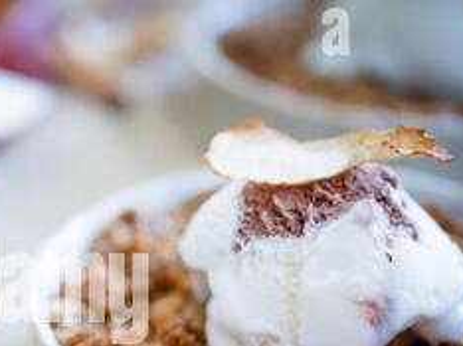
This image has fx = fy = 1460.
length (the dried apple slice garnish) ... 52 mm
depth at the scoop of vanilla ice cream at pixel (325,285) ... 307 mm
